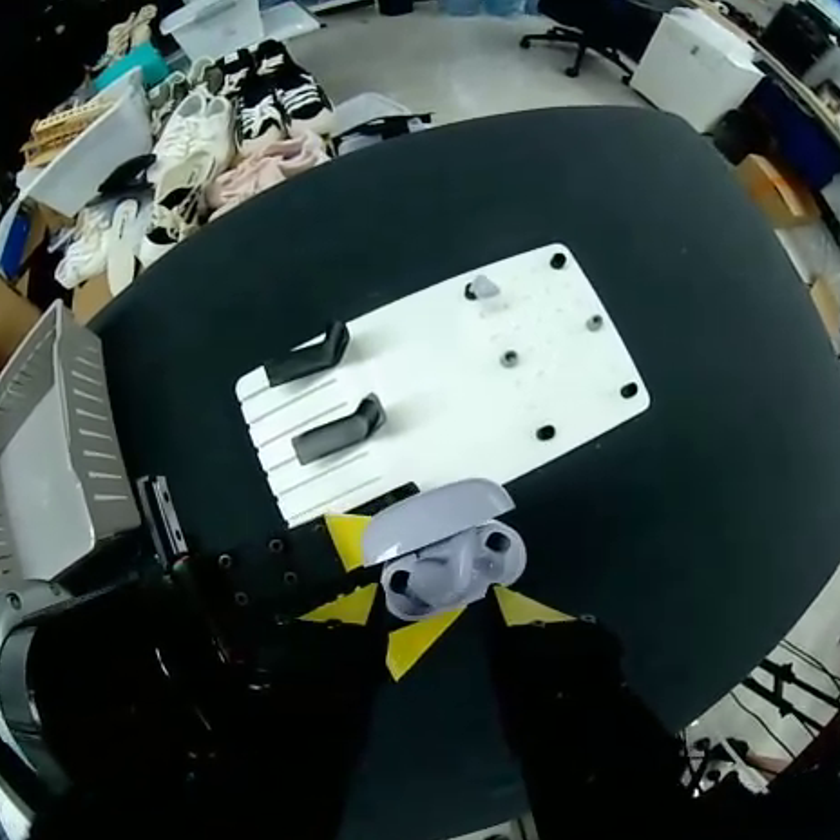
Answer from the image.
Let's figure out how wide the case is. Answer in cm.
Maybe 4.2 centimeters.
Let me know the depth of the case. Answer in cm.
I'd estimate 10.3 centimeters.
